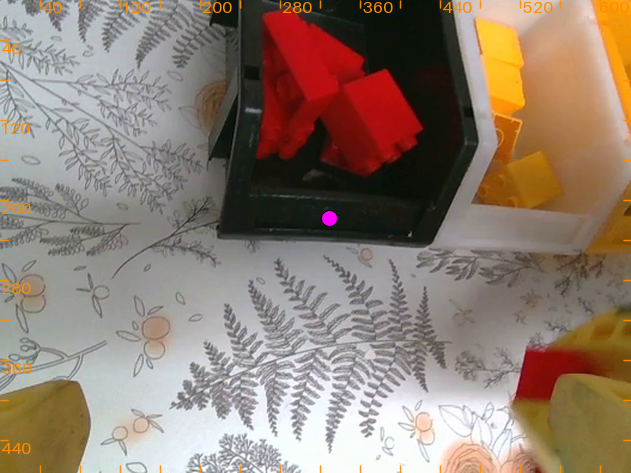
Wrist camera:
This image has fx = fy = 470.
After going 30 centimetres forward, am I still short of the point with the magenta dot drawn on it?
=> no
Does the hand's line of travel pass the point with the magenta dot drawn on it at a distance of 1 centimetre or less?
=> no
